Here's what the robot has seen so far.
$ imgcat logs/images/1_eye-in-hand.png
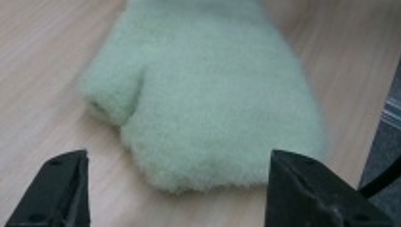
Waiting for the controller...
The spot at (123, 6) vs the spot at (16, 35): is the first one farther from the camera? Yes
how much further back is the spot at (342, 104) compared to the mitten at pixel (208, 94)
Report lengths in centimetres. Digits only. 5.0
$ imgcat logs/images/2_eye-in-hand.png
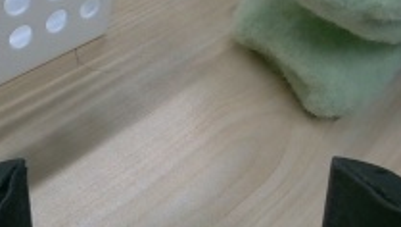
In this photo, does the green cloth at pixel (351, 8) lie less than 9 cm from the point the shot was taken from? No
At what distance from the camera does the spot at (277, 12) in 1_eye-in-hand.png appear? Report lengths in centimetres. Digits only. 22.2
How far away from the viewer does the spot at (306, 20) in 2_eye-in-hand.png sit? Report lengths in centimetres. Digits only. 17.8
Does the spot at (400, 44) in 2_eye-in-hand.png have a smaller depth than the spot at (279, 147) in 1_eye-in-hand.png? No
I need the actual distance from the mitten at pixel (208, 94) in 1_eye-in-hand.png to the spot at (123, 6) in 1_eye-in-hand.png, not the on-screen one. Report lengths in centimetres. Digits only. 7.9
